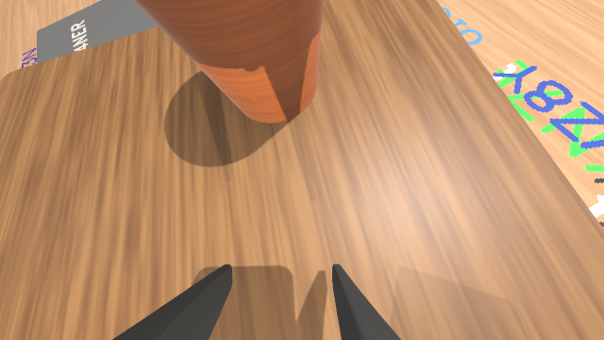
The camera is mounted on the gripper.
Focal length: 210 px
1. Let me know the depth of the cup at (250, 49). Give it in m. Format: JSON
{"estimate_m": 0.077}
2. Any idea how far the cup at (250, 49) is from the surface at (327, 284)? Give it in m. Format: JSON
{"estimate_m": 0.103}
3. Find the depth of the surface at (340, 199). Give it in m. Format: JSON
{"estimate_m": 0.111}
